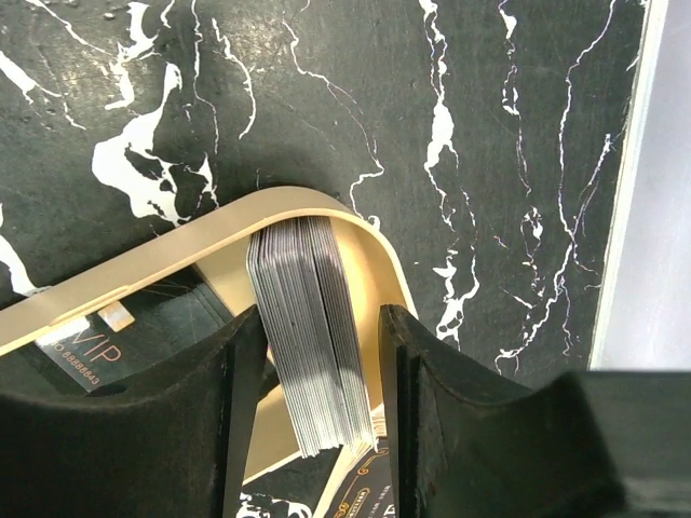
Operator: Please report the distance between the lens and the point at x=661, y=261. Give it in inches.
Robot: 10.7in
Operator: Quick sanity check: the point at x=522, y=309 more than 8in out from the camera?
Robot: yes
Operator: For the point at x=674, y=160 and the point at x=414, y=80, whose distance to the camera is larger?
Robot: the point at x=674, y=160
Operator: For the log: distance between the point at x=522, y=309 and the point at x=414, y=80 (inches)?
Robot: 5.9in
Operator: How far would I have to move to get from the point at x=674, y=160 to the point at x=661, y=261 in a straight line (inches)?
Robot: 2.7in
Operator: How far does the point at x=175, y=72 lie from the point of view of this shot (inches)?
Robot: 5.8in
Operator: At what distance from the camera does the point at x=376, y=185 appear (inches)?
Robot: 7.4in
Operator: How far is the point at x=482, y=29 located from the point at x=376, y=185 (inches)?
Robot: 3.0in
